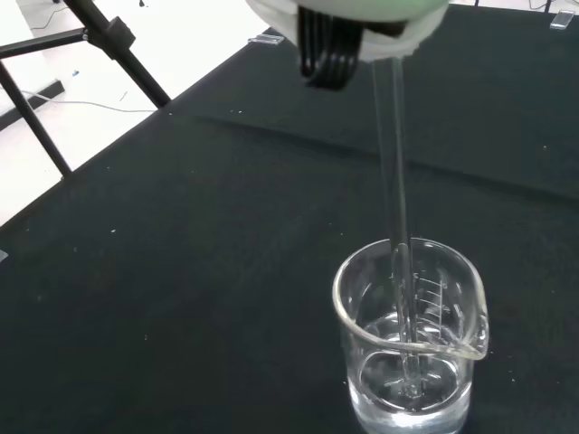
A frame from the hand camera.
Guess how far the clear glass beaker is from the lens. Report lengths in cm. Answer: 26.8 cm
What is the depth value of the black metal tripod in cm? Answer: 59.7 cm
